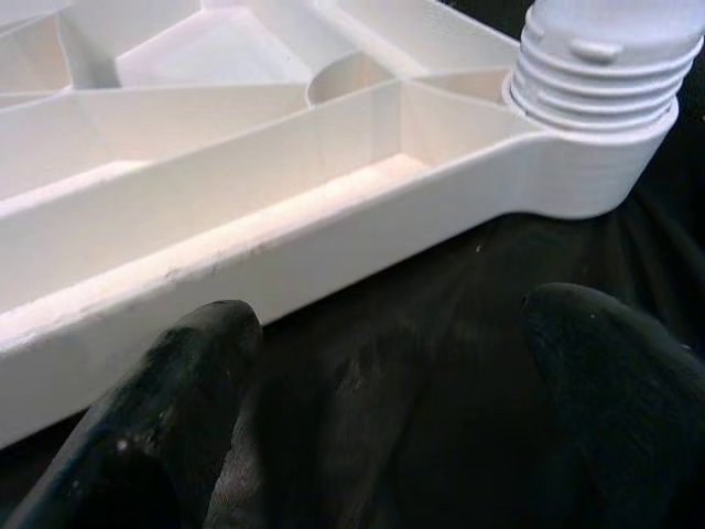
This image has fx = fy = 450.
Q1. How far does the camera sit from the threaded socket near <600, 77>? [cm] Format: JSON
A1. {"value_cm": 13.0}

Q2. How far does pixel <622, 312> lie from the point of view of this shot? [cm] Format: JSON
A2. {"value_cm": 7.6}

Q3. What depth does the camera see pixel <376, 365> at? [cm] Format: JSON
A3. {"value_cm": 13.6}

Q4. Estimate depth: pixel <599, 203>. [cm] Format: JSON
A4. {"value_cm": 15.9}

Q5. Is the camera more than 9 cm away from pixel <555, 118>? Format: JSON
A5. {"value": true}

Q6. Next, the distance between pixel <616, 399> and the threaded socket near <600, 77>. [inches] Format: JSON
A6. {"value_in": 4.1}

